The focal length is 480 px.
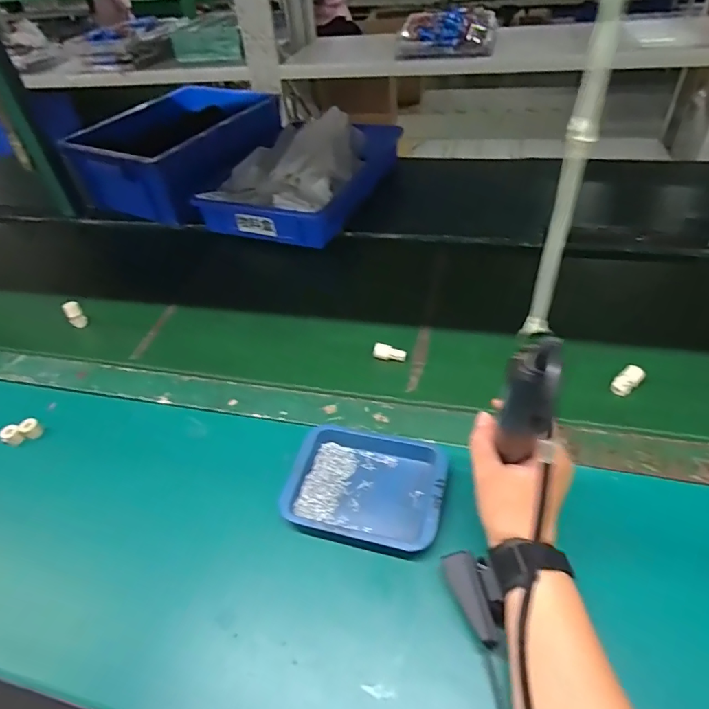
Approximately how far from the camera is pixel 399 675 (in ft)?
1.263

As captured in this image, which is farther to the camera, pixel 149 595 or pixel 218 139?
pixel 218 139

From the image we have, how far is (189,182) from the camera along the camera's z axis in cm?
93.4

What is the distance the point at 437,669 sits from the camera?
1.255 feet

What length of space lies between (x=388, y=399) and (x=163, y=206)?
24.49 inches

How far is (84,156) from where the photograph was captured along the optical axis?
3.025 ft

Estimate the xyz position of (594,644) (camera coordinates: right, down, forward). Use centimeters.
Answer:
(16.7, 20.2, 33.1)

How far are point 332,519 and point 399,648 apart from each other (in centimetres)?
12.9

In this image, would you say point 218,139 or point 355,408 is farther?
point 218,139

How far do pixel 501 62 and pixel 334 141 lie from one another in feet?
4.365

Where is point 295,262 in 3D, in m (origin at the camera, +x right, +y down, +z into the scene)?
(-0.132, -0.207, 1.066)

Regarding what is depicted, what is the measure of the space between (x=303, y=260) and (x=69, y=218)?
1.661ft

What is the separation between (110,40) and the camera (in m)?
2.103

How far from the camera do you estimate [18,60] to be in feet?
7.005

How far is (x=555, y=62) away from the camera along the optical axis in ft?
6.167

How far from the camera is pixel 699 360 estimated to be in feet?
1.951

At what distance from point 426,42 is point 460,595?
2065 millimetres

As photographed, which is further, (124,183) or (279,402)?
(124,183)

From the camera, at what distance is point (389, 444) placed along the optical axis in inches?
21.02

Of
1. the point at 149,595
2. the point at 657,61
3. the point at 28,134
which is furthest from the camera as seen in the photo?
the point at 657,61

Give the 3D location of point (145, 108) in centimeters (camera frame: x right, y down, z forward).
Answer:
(-47.9, -56.6, 109.1)

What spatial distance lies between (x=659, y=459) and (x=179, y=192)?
888 millimetres

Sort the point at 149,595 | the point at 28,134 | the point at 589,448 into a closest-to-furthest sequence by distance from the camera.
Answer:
the point at 589,448 < the point at 149,595 < the point at 28,134
